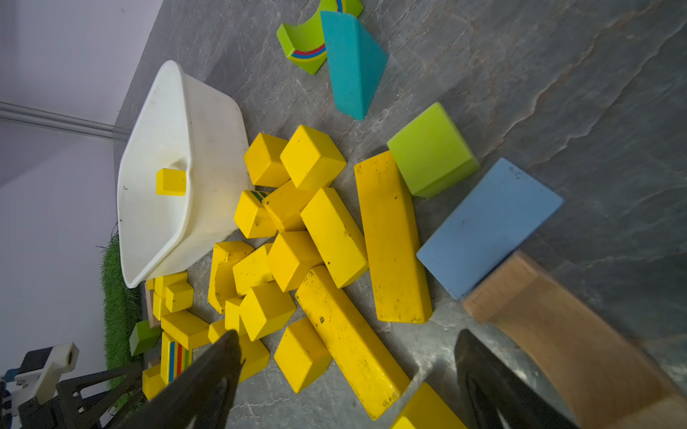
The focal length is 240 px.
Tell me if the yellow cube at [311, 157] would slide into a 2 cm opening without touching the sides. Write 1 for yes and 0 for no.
0
